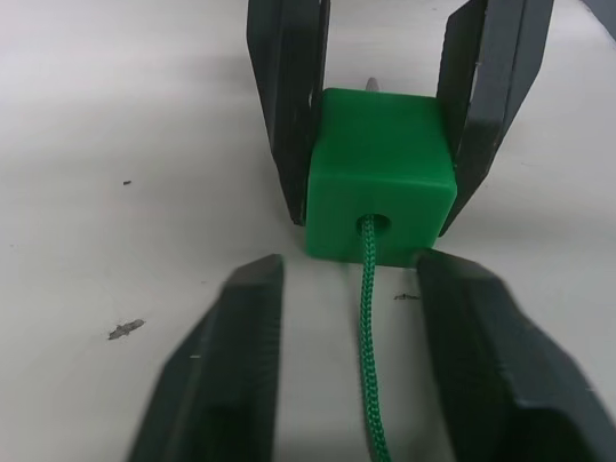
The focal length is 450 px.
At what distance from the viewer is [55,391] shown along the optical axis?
88mm

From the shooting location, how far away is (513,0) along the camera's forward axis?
8.0 cm

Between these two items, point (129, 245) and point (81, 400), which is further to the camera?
point (129, 245)

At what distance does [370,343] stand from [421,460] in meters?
0.023

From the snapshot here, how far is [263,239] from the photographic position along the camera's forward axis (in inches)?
4.33

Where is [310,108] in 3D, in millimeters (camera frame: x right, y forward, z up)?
(0, 89, 24)

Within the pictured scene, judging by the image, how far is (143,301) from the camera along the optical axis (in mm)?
100

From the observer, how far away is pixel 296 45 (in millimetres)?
86

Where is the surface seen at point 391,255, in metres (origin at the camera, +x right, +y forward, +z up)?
(0.019, 0.103, -0.006)

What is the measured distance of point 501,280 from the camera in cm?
7.5

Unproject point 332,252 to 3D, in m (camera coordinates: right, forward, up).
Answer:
(0.006, 0.104, -0.005)

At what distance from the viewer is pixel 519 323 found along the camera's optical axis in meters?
0.068

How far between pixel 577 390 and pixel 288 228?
0.070 meters

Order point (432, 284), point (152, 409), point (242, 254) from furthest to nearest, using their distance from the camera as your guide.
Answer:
point (242, 254)
point (432, 284)
point (152, 409)

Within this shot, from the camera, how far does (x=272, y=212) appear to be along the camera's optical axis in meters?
0.115

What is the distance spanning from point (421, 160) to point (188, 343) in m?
0.055

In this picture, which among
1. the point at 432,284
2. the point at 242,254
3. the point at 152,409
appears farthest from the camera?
the point at 242,254

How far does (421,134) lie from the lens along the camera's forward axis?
94 mm

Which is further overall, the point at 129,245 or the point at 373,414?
the point at 129,245

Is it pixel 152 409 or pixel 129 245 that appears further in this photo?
pixel 129 245

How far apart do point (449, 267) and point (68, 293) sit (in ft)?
0.268

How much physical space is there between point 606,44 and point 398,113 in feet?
0.419
